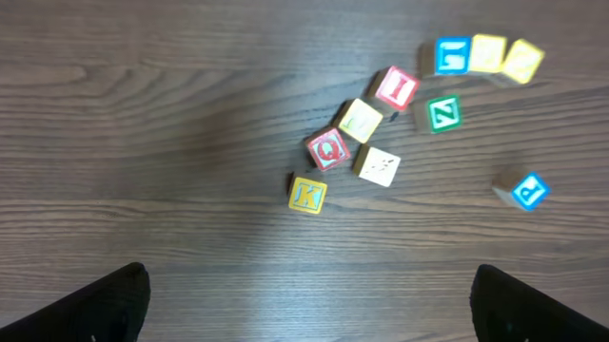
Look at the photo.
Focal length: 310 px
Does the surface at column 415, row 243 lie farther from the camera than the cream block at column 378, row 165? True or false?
True
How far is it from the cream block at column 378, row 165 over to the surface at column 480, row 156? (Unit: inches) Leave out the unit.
4.8
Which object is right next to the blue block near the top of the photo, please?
A yellow block.
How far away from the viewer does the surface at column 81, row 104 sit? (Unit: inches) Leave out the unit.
10.9
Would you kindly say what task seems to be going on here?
Small coloured letter blocks seem to be getting picked up or arranged by a gripper.
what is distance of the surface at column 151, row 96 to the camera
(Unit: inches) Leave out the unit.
11.1
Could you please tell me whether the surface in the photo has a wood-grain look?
Yes, the surface has a brown wood-grain look.
